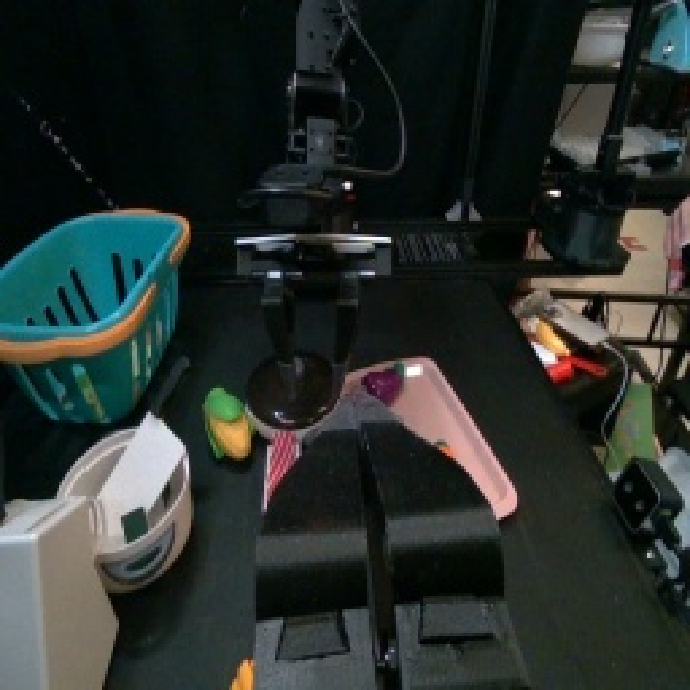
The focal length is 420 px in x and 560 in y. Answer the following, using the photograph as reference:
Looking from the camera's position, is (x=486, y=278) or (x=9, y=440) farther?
(x=486, y=278)

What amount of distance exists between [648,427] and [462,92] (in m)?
0.990

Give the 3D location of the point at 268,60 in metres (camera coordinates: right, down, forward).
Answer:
(-0.148, -0.411, 0.798)

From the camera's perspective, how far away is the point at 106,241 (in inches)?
23.81

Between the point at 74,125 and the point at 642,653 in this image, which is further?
the point at 74,125

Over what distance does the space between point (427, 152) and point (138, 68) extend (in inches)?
22.45

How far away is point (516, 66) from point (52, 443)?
92.5 centimetres

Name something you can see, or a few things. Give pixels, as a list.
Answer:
- sushi [281, 464]

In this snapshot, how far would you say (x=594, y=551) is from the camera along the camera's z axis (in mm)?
411

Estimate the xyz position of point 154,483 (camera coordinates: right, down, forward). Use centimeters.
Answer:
(-17.8, 9.5, 39.0)

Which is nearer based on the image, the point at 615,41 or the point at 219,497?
the point at 219,497

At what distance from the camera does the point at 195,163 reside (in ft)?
2.781

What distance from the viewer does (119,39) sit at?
2.445ft

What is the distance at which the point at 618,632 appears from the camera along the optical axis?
1.185ft

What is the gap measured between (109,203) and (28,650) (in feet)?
2.440

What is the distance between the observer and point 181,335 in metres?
0.624

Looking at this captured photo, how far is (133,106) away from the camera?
79.5cm

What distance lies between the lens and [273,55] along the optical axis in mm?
796
